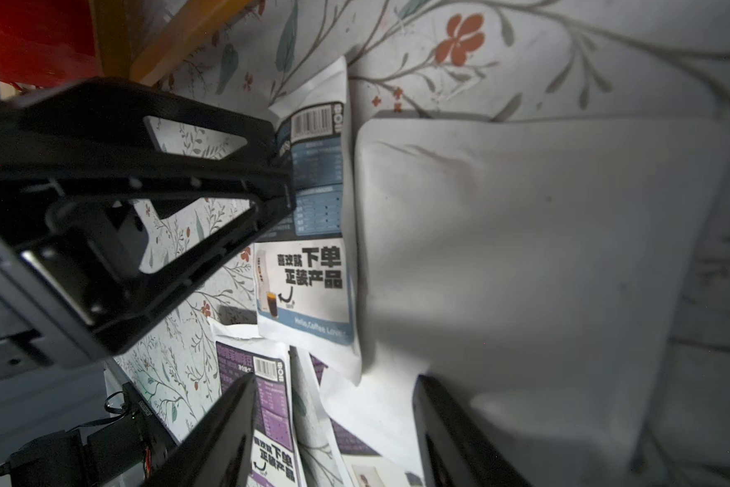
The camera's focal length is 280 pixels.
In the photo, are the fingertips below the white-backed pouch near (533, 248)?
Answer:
yes
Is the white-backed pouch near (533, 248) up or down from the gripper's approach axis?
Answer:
up
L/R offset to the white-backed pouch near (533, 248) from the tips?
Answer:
right 6.0 centimetres
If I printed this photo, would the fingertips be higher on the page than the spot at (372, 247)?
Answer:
no
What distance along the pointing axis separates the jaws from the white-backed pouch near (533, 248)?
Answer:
1.3 centimetres
